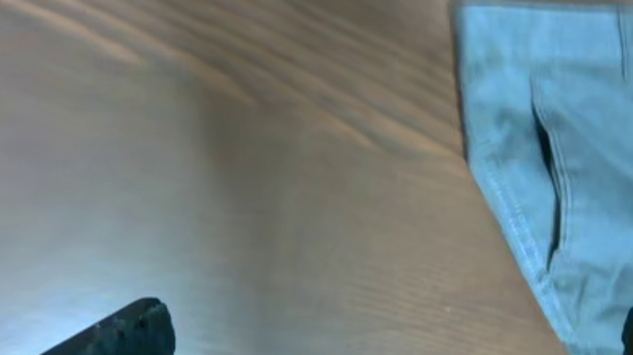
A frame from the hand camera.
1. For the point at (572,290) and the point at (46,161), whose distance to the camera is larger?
point at (572,290)
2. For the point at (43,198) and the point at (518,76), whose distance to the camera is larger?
point at (518,76)
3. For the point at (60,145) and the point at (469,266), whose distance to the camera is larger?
point at (469,266)
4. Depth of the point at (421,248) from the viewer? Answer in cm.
32.5
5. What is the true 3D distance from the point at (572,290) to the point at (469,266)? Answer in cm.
8.0
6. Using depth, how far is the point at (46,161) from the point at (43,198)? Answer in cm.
1.8
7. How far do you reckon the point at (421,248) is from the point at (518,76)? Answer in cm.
13.9
